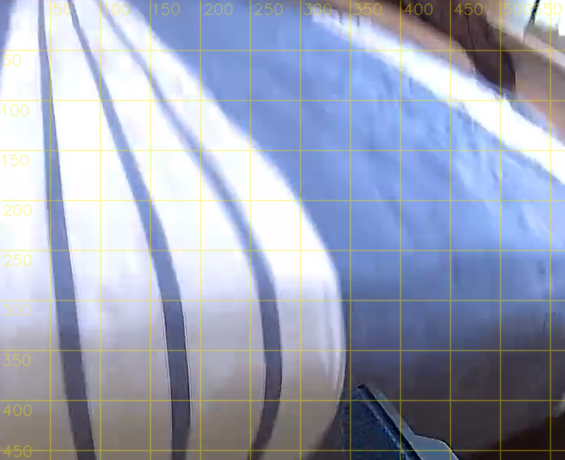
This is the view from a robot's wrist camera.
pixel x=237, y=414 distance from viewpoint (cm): 25.9
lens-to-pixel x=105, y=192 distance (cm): 29.7
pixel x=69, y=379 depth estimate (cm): 21.5
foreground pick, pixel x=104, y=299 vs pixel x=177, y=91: pixel x=104, y=299
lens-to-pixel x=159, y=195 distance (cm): 30.6
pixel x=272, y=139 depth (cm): 41.5
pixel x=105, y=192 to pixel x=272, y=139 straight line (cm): 16.5
